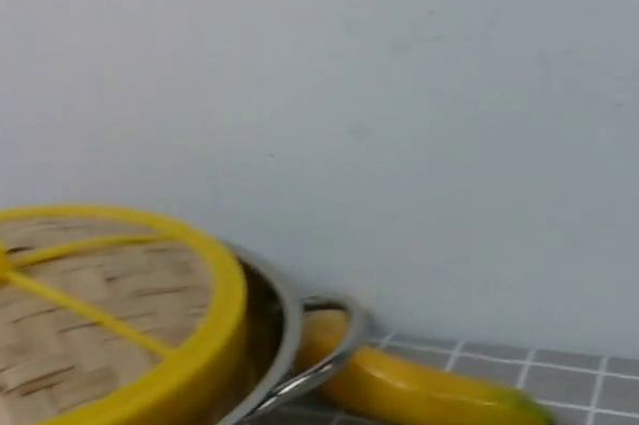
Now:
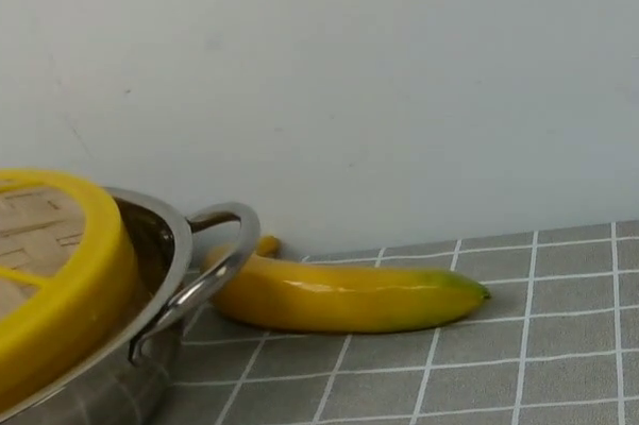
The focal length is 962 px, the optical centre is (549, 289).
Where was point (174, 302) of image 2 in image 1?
[279, 390]
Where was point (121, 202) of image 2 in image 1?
[246, 271]
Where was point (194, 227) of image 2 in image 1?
[305, 309]
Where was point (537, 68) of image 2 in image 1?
[635, 218]
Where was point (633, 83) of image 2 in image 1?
out of view
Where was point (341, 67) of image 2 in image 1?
[457, 183]
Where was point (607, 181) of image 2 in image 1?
out of view
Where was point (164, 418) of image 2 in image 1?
out of view
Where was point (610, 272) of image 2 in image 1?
out of view
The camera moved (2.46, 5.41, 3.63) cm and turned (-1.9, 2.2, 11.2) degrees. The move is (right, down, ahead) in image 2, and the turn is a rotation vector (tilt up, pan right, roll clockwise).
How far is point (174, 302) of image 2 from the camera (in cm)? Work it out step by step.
In image 1: (279, 390)
Lens distortion: small
Without the rotation = (279, 390) rotated by (1.9, -2.2, -11.2) degrees = (262, 413)
Parallax in y = 413 - 302 = 111 px
Pixels from centre = 413 - 289 = 124 px
Depth = (focal length * move down - pixels from centre * move ahead) / parallax = (962 * 5.41 - 124 * 3.63) / 111 = (5204.42 - 450.12) / 111 = 4754.3 / 111 = 42.8 cm
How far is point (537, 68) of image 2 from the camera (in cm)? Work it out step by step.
In image 1: (635, 218)
Lens distortion: small
Without the rotation = (635, 218) rotated by (1.9, -2.2, -11.2) degrees = (580, 174)
Parallax in y = 174 - 68 = 106 px
Pixels from centre = 174 - 289 = -115 px
Depth = (focal length * move down - pixels from centre * move ahead) / parallax = (962 * 5.41 - (-115) * 3.63) / 106 = (5204.42 - (-417.45)) / 106 = 5621.87 / 106 = 53.0 cm
